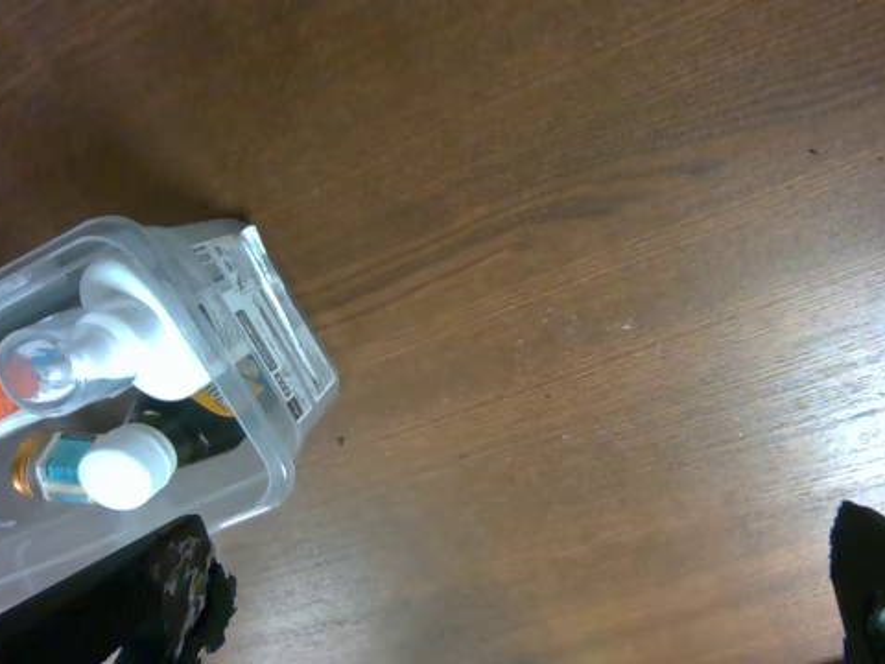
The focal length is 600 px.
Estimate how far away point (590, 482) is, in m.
0.343
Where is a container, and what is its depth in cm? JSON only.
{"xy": [0, 543], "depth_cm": 40.5}
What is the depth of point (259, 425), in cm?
23.7
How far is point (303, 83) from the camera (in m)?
0.290
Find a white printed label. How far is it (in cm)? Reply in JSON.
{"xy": [218, 251], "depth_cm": 26.8}
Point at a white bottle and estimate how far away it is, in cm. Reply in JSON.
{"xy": [74, 358], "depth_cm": 19.3}
